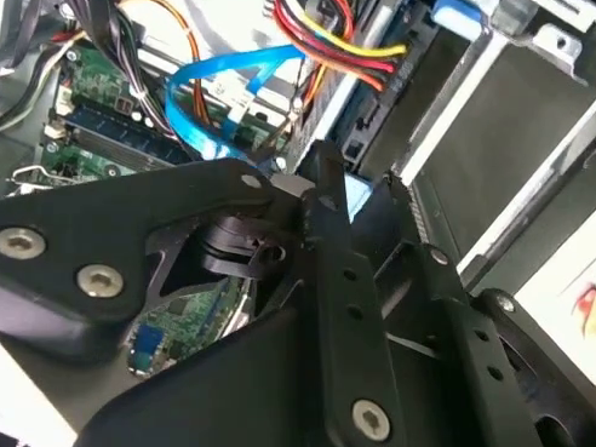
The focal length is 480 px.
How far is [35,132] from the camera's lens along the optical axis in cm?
35.2

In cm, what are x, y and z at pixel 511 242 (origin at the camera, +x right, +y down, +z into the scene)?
(8.5, 0.8, 18.7)

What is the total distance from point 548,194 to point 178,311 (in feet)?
1.10

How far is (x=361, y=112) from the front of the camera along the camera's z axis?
0.606 ft

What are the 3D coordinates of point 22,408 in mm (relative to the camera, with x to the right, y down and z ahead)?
(-37, 25, 66)

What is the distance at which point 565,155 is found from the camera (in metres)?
0.17

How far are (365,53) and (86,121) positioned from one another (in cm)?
21.5

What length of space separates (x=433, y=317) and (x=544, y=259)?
115mm

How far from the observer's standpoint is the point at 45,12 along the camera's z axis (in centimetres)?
26.6

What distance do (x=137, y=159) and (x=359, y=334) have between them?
0.30 metres

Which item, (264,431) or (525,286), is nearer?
(264,431)

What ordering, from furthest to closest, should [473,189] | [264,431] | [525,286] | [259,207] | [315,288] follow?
[473,189] → [525,286] → [259,207] → [315,288] → [264,431]

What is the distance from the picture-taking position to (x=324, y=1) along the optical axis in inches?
10.41

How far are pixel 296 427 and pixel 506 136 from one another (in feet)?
0.73

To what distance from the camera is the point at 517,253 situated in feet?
0.62

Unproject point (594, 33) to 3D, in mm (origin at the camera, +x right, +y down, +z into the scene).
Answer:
(97, -62, 150)

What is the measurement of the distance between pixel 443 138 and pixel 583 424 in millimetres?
262

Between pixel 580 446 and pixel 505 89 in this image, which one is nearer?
pixel 580 446

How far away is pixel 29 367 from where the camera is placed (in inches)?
2.55

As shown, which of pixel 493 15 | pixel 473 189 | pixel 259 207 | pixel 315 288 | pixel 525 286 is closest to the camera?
pixel 315 288

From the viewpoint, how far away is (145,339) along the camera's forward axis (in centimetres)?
43.8

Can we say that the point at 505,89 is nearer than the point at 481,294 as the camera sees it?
No

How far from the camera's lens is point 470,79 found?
0.558 feet
